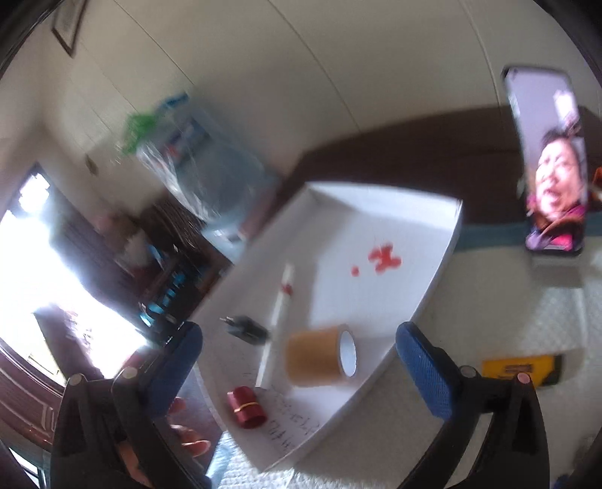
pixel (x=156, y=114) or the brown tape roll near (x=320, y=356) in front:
the brown tape roll near (x=320, y=356)
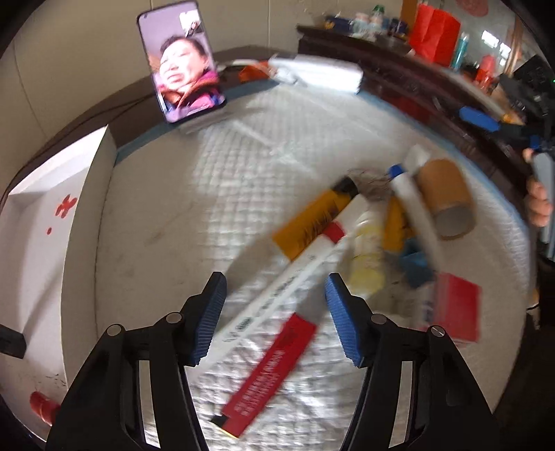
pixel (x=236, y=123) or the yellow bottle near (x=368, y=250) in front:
the yellow bottle near (x=368, y=250)
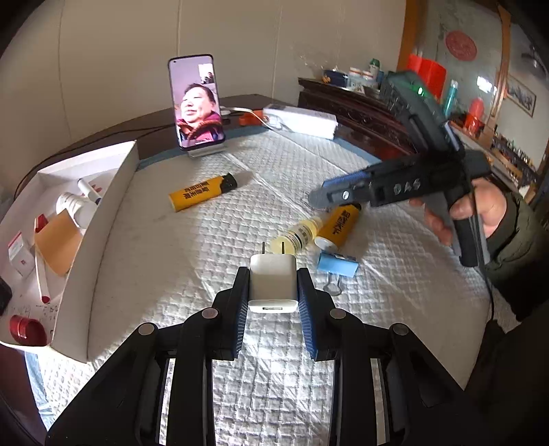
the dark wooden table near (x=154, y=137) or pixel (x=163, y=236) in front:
pixel (x=163, y=236)
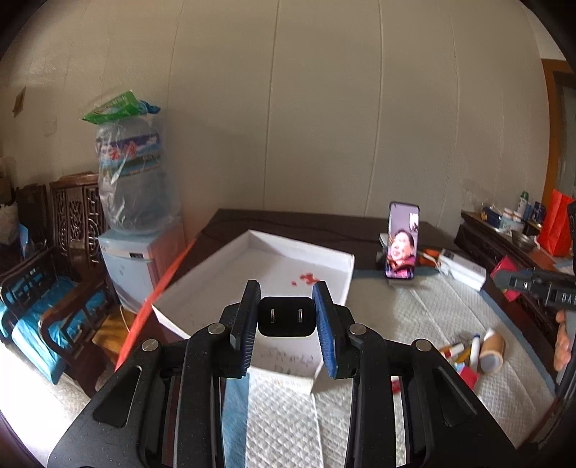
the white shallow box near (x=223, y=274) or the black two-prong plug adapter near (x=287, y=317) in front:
the black two-prong plug adapter
